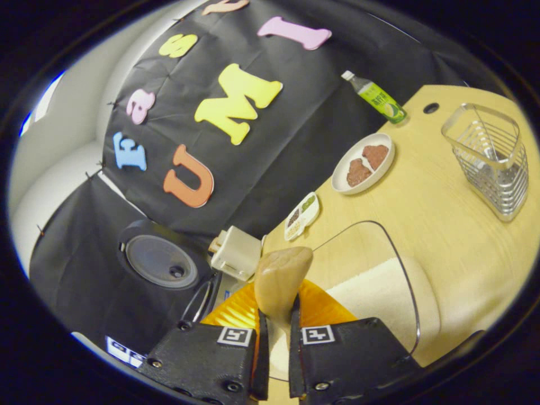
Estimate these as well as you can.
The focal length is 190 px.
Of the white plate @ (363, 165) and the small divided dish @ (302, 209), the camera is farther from the small divided dish.
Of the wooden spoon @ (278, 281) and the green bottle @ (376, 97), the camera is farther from the green bottle.
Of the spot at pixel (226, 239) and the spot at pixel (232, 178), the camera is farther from the spot at pixel (232, 178).
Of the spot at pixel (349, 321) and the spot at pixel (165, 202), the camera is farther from the spot at pixel (165, 202).
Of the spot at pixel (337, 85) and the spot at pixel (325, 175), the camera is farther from the spot at pixel (325, 175).
